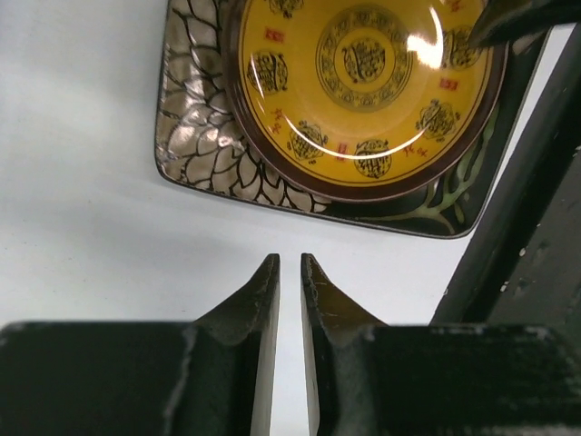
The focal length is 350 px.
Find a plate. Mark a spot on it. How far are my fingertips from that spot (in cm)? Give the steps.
Where the fingertips would meet: at (287, 256), depth ≈ 14.9 cm
Plate: at (361, 99), depth ≈ 20.3 cm
Ahead = object depth − fingertip depth = 20.3 − 14.9 = 5.4 cm
Right of the fingertips ≈ 4.2 cm
Down from the fingertips ≈ -8.3 cm
Distance = √(ahead² + right² + down²) = √(5.4² + 4.2² + (-8.3)²) = 10.8 cm
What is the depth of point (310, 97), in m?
0.20
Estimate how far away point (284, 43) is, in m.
0.19
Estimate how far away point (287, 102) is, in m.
0.20
